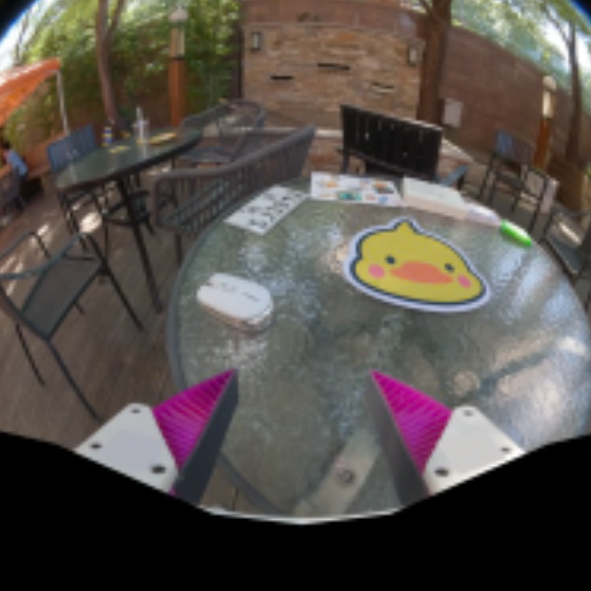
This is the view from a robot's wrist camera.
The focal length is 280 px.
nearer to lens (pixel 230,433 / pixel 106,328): pixel 230,433
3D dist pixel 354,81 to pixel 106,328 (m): 4.03
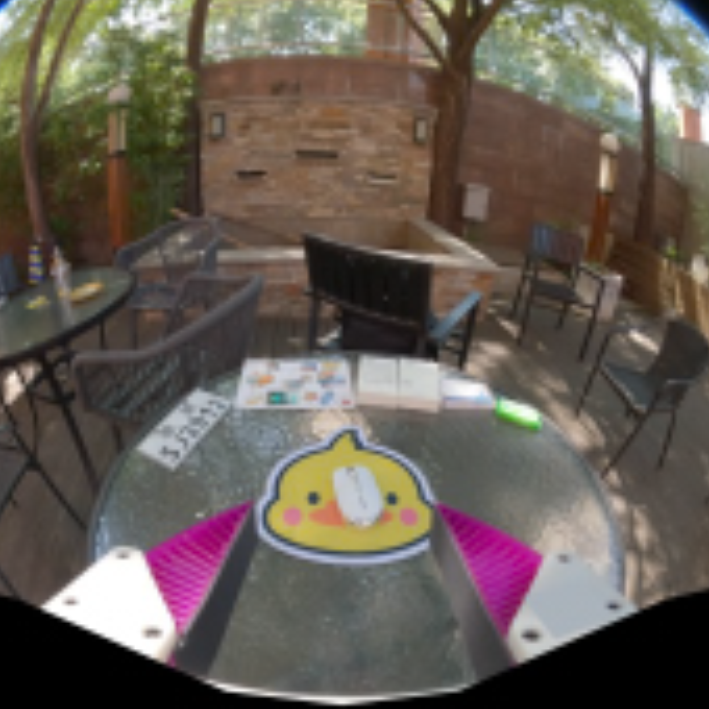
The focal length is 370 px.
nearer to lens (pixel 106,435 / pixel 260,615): pixel 260,615
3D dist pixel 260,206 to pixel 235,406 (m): 3.71
